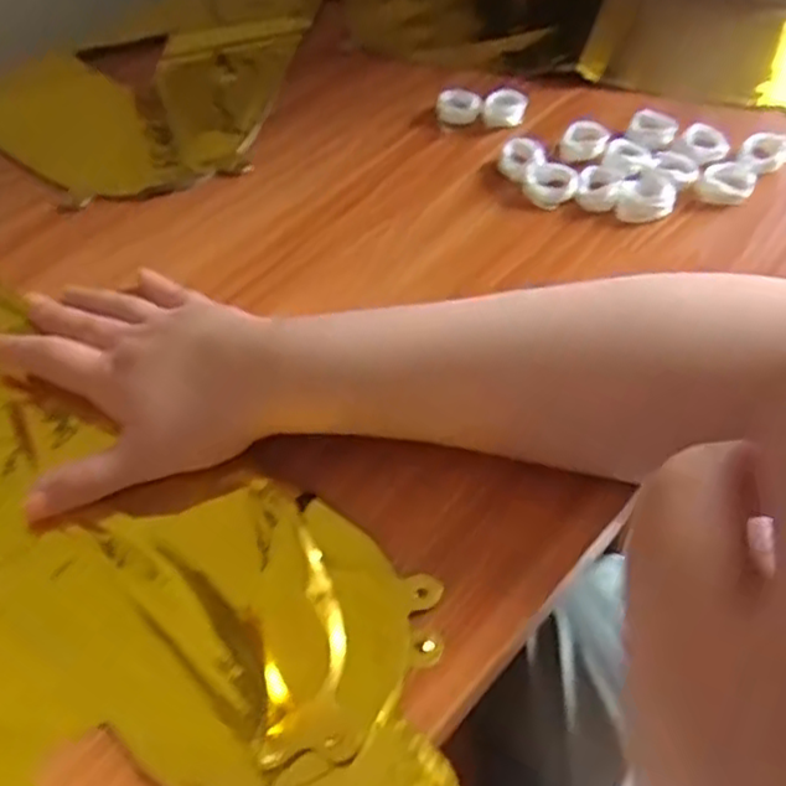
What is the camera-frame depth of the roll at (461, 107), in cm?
54.3
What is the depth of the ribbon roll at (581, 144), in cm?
50.3
